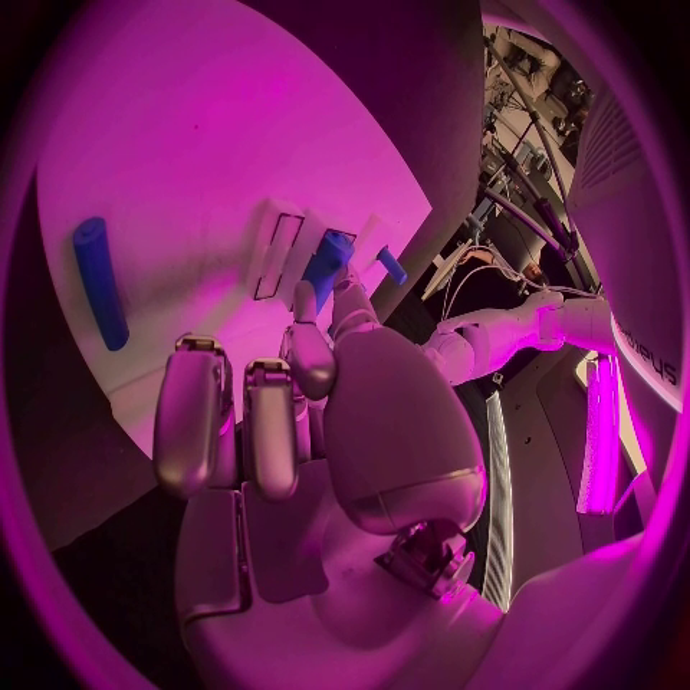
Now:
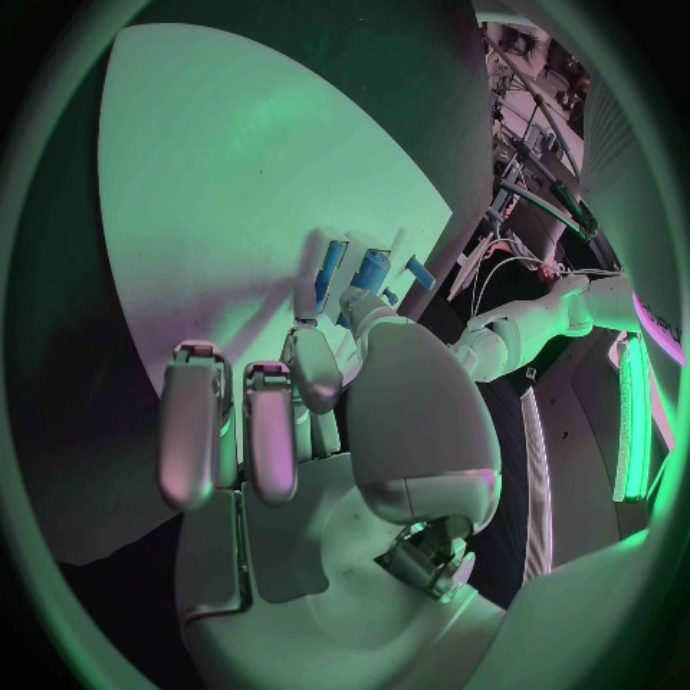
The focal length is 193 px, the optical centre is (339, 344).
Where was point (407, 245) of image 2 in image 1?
[378, 233]
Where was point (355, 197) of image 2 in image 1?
[318, 170]
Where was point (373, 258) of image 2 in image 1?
[333, 240]
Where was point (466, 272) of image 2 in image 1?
[442, 274]
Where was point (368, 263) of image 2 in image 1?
[328, 245]
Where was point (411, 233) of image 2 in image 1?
[385, 223]
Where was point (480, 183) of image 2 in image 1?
[465, 184]
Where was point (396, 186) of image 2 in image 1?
[368, 166]
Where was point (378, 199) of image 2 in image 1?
[347, 177]
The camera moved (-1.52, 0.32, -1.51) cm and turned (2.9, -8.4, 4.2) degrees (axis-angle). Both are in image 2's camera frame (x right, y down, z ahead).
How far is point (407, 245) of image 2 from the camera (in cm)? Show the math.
Match in image 1: (378, 233)
Lens distortion: too large to triangulate
Estimated depth ≈ 21.7 cm
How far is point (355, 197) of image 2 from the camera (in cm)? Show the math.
Match in image 1: (318, 170)
Lens distortion: too large to triangulate
Estimated depth ≈ 11.9 cm
